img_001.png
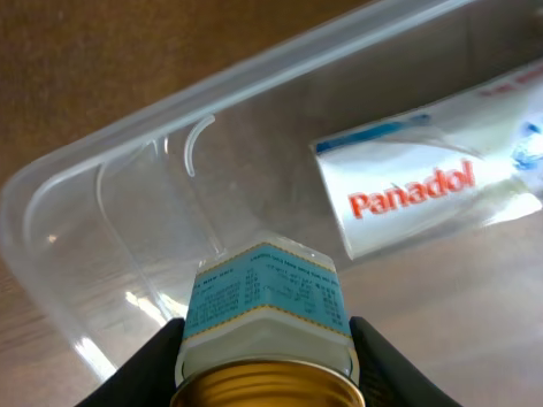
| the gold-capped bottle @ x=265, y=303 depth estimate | 78mm. |
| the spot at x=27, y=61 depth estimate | 166mm. |
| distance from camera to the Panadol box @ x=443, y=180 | 144mm. |
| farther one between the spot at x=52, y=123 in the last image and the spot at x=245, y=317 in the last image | The spot at x=52, y=123 in the last image. |
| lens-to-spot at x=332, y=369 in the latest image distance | 74mm. |
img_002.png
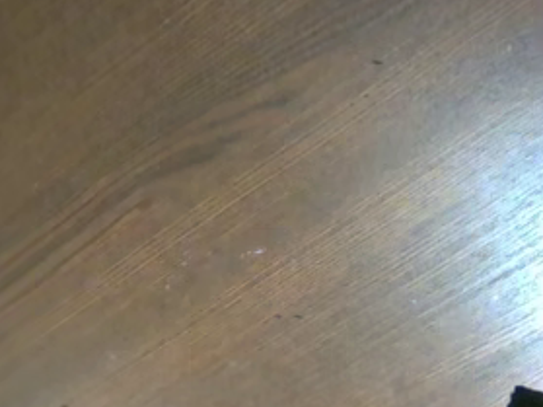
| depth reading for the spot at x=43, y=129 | 331mm. |
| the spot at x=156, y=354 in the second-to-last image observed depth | 73mm. |
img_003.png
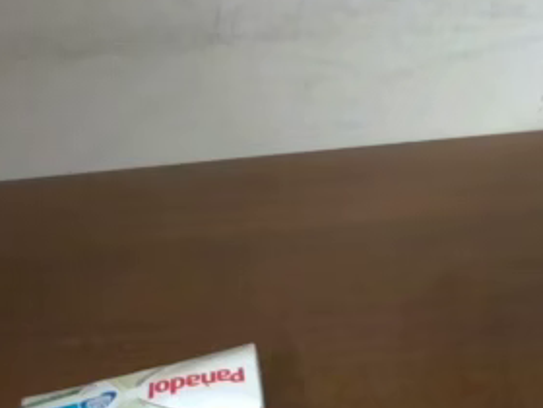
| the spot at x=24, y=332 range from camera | 447mm. |
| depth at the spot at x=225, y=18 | 593mm. |
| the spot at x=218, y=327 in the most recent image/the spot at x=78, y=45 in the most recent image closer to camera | The spot at x=218, y=327 in the most recent image. |
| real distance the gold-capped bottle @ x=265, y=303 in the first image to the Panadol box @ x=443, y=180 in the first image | 99mm. |
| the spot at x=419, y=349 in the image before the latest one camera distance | 387mm. |
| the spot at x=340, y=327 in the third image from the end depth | 84mm. |
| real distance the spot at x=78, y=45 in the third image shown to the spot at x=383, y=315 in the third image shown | 408mm. |
